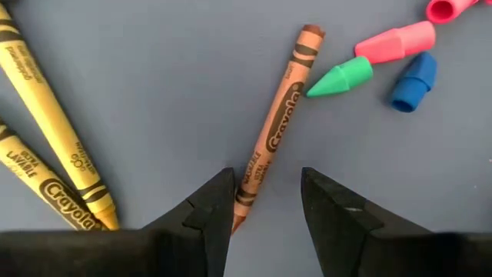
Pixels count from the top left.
Depth estimate for the brown crayon at [274, 126], please. Use centimetres.
Answer: It's 9.6 centimeters away.
I need the length of the brown crayon at [274, 126]. Use centimetres.
Answer: It's about 8.9 centimeters long.
